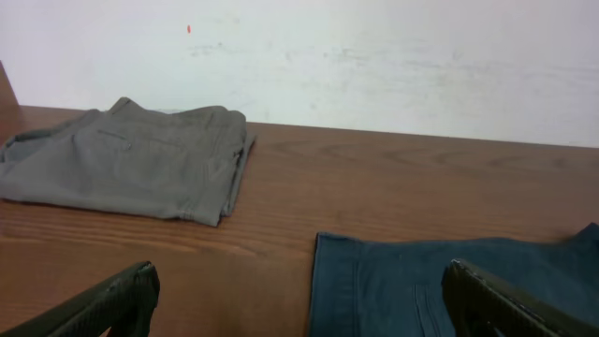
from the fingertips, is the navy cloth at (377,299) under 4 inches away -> no
